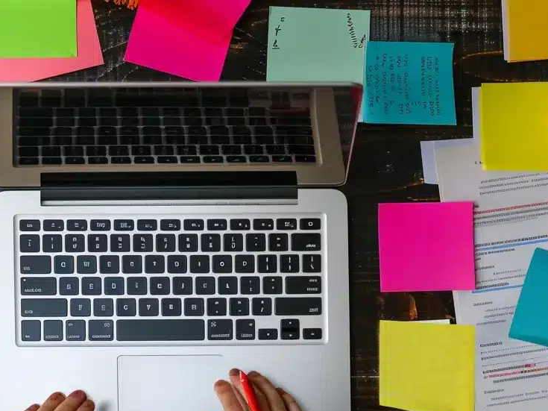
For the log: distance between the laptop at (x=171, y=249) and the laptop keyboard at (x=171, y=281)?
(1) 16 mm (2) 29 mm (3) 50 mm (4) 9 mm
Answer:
2
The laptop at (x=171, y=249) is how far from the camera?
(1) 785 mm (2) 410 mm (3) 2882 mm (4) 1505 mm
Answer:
1
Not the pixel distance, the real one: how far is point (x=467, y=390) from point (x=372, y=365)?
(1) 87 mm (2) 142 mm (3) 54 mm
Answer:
1
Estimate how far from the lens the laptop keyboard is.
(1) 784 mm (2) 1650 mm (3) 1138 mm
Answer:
1
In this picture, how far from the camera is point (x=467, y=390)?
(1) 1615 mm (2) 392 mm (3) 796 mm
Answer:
3
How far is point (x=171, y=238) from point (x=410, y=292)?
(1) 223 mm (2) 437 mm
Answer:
1
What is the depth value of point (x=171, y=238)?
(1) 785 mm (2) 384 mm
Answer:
1
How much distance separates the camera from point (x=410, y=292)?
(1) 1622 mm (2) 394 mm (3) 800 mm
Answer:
3
